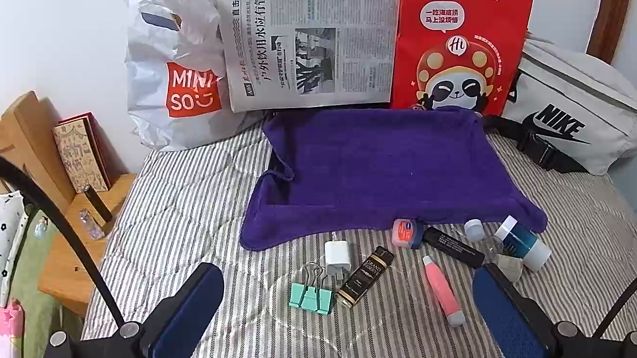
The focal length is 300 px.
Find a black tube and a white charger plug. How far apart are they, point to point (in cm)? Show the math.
Black tube: at (453, 245), depth: about 32.9 cm
White charger plug: at (337, 254), depth: about 30.3 cm
Offset in the image plane: about 13.4 cm
Depth offset = 32.9 - 30.3 = 2.6 cm
Straight-line distance = sqrt(offset in the image plane^2 + depth offset^2) = sqrt(13.4^2 + 2.6^2) = 13.6 cm
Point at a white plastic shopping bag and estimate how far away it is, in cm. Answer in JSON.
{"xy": [169, 77], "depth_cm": 36.2}
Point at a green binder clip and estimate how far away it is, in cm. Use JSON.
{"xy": [311, 295], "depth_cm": 28.0}
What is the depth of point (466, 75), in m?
0.456
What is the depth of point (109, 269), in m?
0.285
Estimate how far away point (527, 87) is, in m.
0.462
